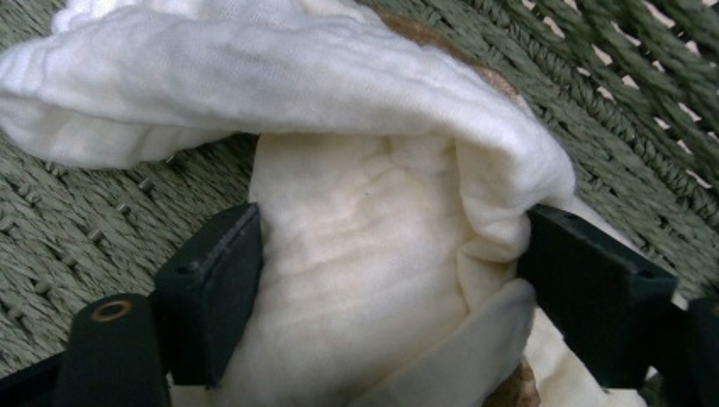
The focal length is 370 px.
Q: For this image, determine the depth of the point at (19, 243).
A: 0.113m
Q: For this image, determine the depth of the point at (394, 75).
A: 0.069m
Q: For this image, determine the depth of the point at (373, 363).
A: 0.081m
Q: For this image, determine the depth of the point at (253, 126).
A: 0.074m
